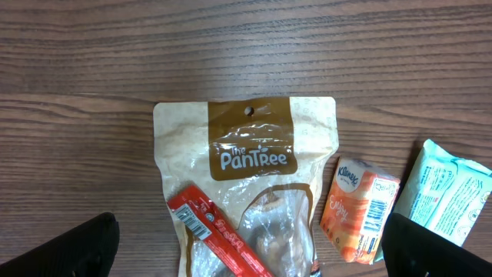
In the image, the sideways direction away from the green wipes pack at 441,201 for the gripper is left.
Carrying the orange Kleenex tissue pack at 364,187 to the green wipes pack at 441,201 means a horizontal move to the right in the frame.
